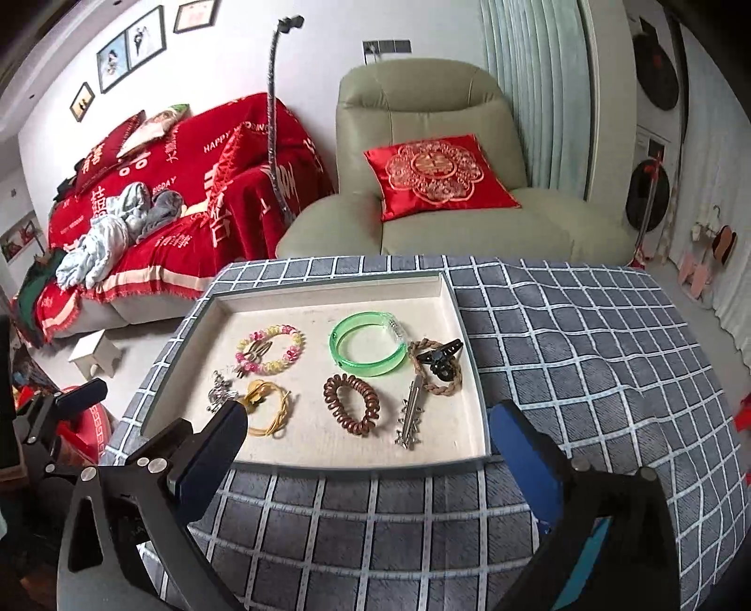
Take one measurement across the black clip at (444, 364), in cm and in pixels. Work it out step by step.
Physical size ≈ 3.1 cm
Edges: (438, 347), (451, 380)
Size in the image = √((451 − 438)² + (380 − 347)²) = 35 px
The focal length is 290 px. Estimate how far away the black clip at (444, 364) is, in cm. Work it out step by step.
Depth = focal length × physical size / size in the image = 290 × 3.1 / 35 = 25.7 cm
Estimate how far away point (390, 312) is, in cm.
29.5
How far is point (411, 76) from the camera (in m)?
0.850
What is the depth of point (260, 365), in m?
0.269
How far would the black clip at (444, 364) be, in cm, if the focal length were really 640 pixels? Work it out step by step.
Depth = focal length × physical size / size in the image = 640 × 3.1 / 35 = 56.7 cm
